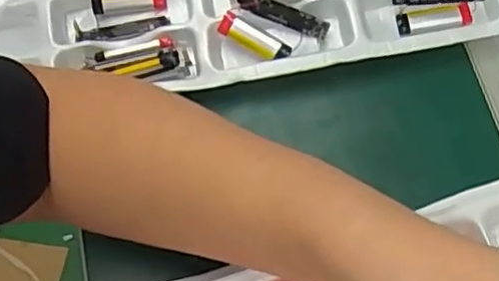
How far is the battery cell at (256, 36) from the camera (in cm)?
44.8
